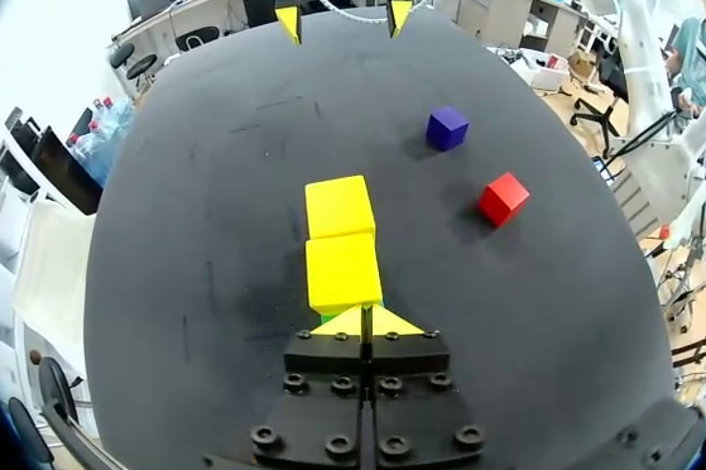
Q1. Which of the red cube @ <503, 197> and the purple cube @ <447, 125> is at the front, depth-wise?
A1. That would be the red cube.

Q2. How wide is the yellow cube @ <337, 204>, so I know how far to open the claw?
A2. Around 1.2 inches across.

